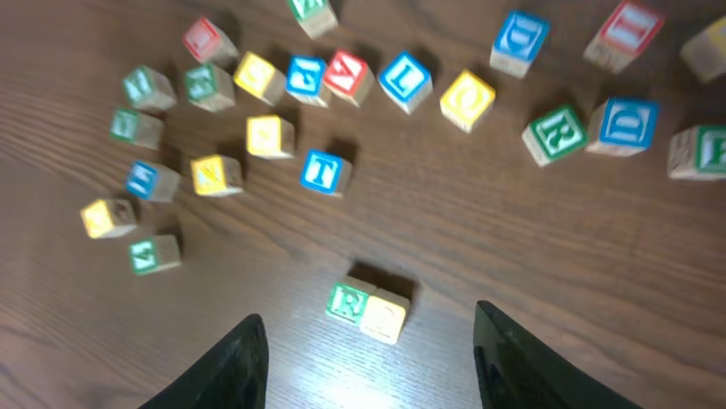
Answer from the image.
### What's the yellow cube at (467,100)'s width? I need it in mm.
Something like 30 millimeters.

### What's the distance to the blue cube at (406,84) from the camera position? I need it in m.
Its depth is about 0.284 meters.

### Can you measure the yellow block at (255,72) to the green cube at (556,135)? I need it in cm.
About 24.5 centimeters.

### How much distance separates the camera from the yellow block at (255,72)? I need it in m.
I'd say 0.318 meters.

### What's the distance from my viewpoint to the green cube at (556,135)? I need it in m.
It's 0.256 meters away.

